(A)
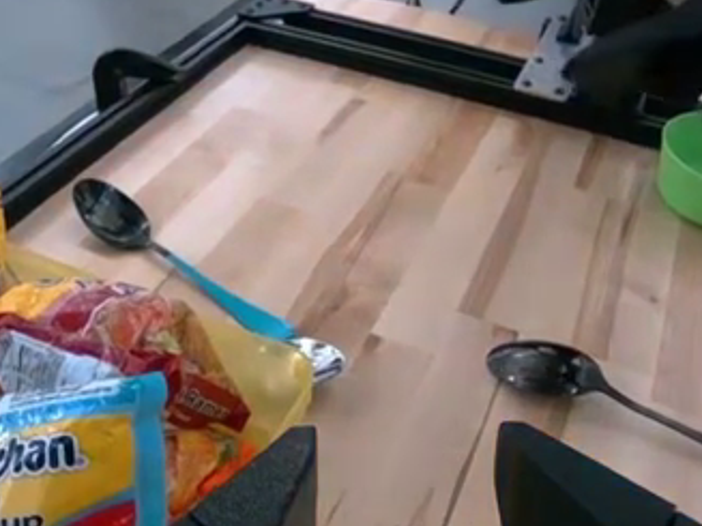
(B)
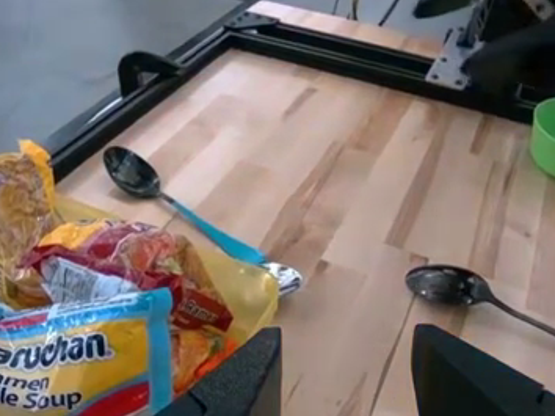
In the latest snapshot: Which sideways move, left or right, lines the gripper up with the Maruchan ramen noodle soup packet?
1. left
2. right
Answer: 1. left
